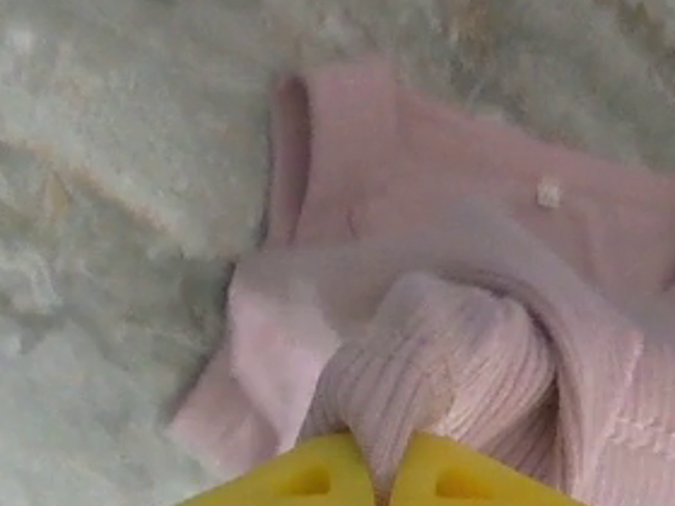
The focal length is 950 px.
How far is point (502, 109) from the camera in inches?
18.14

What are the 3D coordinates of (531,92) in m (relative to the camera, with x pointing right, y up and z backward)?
(0.098, 0.081, -0.470)

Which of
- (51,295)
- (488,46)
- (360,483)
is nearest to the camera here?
(360,483)

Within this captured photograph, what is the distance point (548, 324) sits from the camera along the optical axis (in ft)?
0.381

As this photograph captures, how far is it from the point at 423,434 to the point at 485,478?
0.039ft

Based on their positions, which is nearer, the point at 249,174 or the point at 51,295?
the point at 51,295

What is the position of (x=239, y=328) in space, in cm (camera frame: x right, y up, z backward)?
(-3.8, -2.9, -37.8)

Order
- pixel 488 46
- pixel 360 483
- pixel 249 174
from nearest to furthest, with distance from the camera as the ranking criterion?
pixel 360 483 → pixel 249 174 → pixel 488 46

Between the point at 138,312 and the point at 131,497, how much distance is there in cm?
6.9

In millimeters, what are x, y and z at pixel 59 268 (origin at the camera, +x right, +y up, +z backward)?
(-104, -5, -361)

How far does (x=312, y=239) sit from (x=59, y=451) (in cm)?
12.6

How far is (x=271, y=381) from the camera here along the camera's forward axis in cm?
37.2

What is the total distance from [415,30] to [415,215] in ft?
0.298

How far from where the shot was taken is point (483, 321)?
0.109 metres

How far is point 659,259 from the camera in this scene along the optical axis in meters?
0.500

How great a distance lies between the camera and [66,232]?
36.2 centimetres

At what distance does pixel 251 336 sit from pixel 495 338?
0.271 meters

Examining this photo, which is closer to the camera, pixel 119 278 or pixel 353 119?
pixel 119 278

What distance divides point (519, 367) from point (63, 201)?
0.928ft

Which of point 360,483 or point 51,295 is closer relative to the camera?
point 360,483

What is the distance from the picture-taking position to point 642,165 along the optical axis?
50.0 cm

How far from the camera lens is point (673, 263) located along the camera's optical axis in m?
0.504

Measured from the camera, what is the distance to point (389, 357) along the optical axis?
0.328ft
